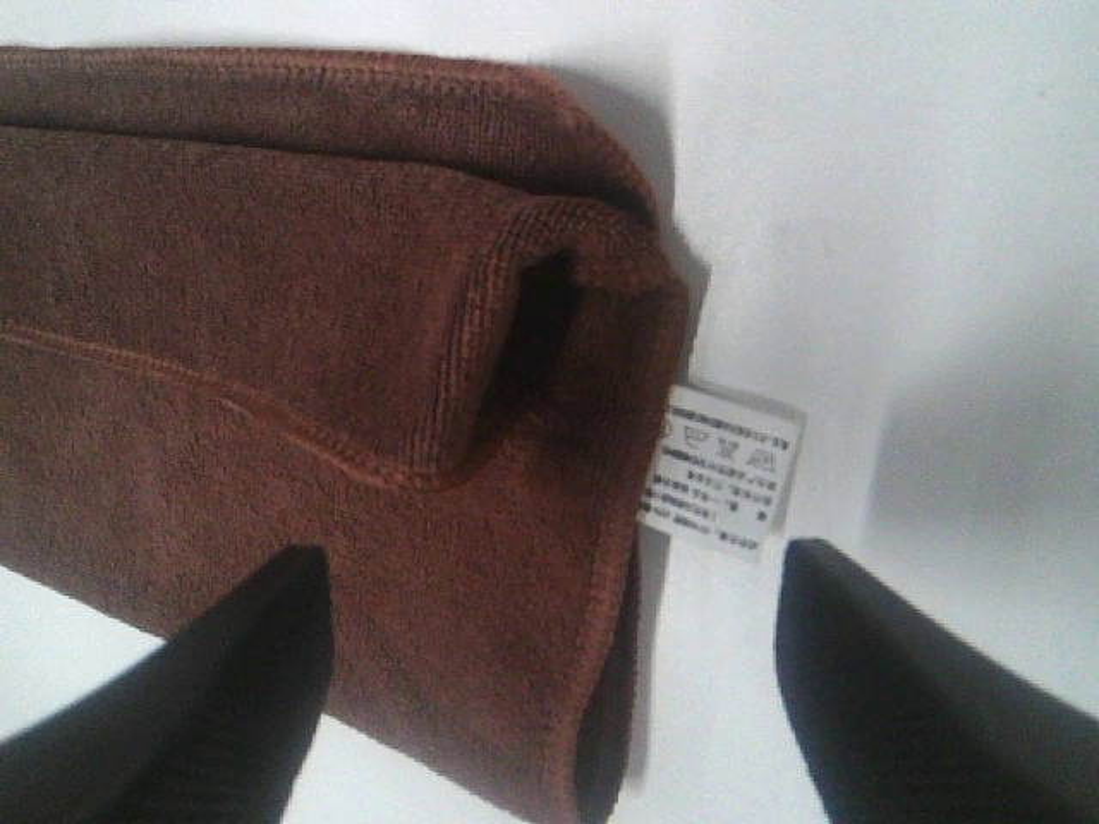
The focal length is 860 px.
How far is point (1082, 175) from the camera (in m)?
0.117
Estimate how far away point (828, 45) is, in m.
0.129
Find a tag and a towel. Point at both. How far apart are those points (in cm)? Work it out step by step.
Tag: pixel (723, 462), depth ≈ 14.8 cm
Towel: pixel (387, 248), depth ≈ 15.0 cm
Offset across the image ≈ 6.9 cm
Depth offset = 15.0 - 14.8 = 0.2 cm
Distance = √(offset across the image² + depth offset²) = √(6.9² + 0.2²) = 6.9 cm
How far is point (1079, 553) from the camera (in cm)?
12.6
